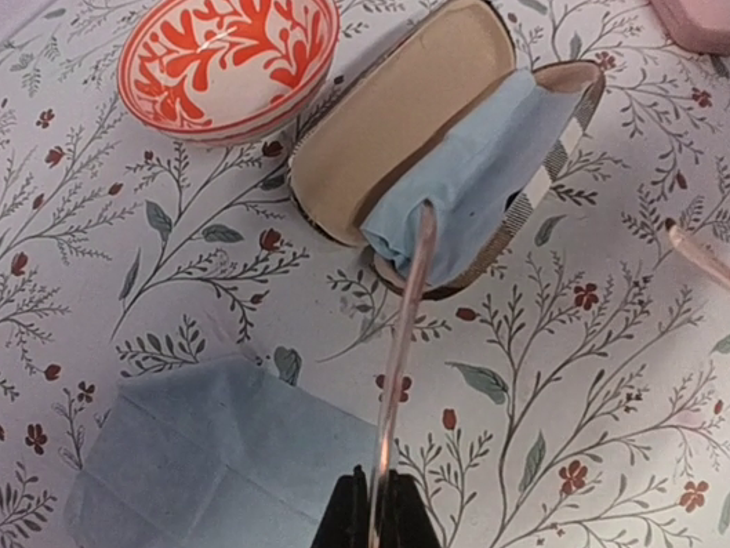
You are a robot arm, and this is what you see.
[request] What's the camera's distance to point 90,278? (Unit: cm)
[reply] 23.1 centimetres
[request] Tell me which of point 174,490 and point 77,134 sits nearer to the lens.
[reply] Point 174,490
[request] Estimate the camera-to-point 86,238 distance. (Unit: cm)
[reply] 23.9 centimetres
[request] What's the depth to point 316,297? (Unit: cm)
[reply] 22.3 centimetres
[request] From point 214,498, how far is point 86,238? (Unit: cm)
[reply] 16.0 centimetres
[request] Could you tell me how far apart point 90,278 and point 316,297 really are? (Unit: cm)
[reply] 13.0 centimetres
